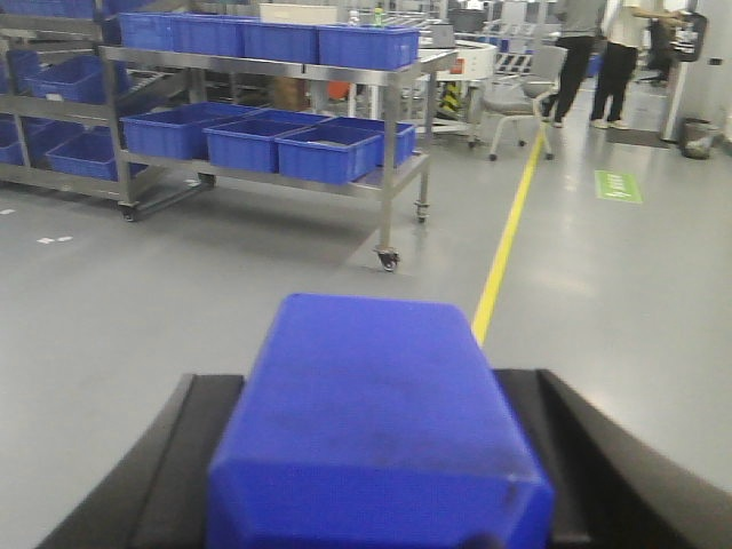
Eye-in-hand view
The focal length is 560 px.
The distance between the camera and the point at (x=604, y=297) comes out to 2.37 metres.
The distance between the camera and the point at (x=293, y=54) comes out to 2.38 metres.
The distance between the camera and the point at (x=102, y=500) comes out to 0.07 metres.
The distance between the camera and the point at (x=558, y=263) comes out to 2.67 metres.
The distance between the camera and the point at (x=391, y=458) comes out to 0.07 metres.
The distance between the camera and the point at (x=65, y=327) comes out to 2.07 metres.
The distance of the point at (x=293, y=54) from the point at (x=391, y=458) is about 2.49 metres.
